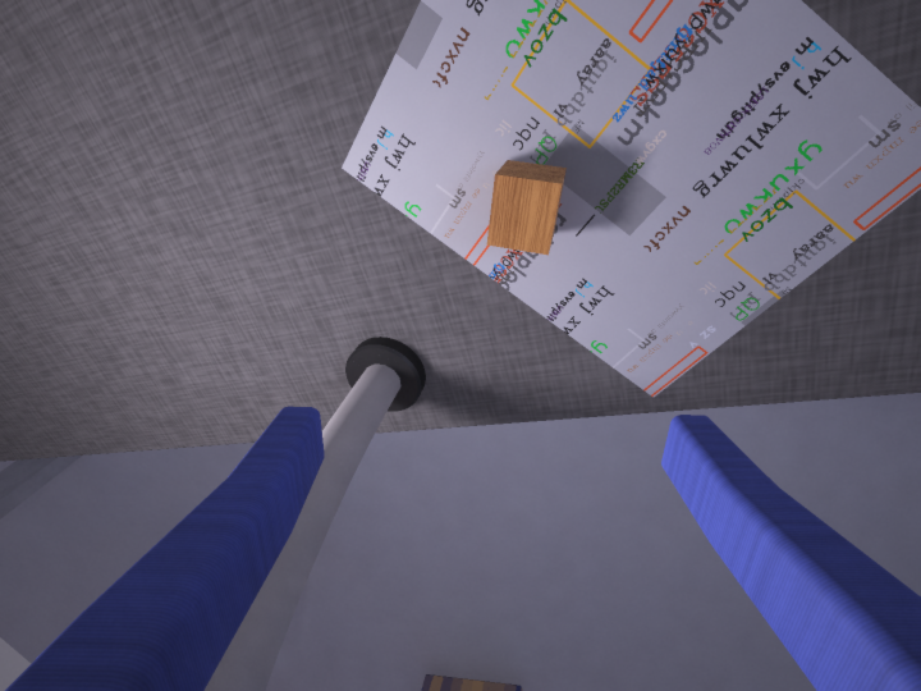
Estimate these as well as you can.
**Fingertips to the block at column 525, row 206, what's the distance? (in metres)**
Roughly 0.281 m.

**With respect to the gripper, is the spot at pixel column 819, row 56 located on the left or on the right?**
Right, as far as I can tell.

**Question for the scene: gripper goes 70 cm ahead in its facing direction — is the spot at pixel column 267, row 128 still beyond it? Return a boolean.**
False

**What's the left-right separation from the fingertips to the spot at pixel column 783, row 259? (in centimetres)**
25.6 cm to the right to line up with the spot at pixel column 783, row 259.

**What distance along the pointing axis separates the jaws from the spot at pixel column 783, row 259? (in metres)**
Close to 0.291 m.

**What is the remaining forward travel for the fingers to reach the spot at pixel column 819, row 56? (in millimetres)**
Approximately 277 mm.

